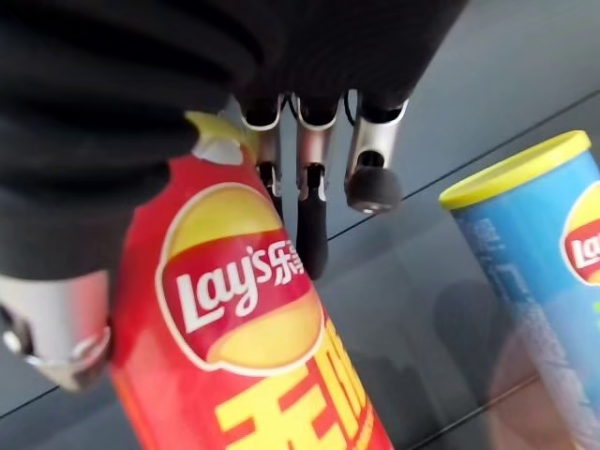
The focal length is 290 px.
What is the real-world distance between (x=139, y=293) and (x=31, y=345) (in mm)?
24

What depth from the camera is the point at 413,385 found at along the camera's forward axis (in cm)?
28.0

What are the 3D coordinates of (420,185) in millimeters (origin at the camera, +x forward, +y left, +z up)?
(306, -139, 56)

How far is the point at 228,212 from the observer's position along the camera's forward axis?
91 millimetres

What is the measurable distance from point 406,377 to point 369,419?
21.5cm

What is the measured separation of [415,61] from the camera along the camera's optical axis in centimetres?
6.8

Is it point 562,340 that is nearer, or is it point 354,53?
point 354,53

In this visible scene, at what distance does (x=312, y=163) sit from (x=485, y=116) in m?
0.276

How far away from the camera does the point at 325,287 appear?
0.297 m

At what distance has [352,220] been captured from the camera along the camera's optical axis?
306 millimetres

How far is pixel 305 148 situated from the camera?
0.140m

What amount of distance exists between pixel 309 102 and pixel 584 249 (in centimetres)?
14.0

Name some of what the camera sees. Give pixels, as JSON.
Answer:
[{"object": "red can", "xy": [234, 318]}, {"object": "blue can", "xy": [534, 244]}]

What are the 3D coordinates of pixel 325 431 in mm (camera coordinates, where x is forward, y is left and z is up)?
(84, -11, -54)

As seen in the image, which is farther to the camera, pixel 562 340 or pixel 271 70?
pixel 562 340

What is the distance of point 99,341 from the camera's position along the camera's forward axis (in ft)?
0.249

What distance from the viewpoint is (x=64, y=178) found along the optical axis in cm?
4.9

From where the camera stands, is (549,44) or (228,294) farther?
(549,44)
